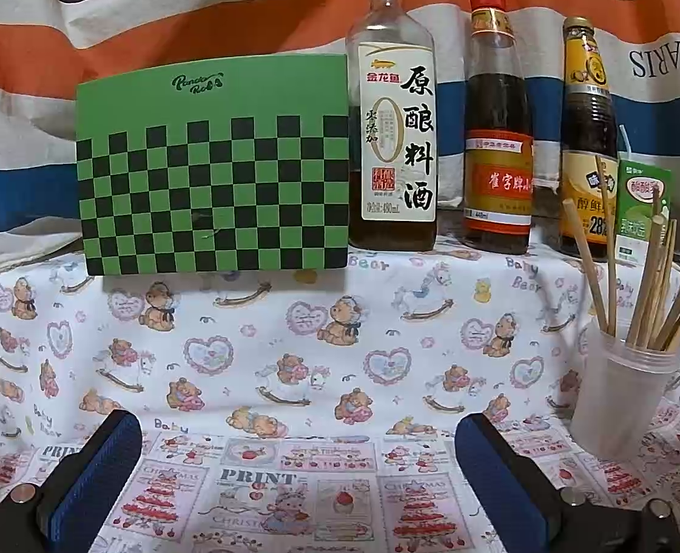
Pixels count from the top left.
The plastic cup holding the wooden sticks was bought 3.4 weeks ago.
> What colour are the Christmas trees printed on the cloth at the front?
The printed Christmas trees are red.
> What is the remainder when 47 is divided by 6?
Five
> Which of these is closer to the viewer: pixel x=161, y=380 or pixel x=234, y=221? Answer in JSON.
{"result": "pixel x=234, y=221"}
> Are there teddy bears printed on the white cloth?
Yes, the white cloth has teddy bears printed on it.
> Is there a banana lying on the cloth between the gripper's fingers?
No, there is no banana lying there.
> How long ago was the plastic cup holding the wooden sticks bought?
It was bought 3.4 weeks ago.
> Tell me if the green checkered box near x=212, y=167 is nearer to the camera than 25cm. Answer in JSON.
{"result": true}
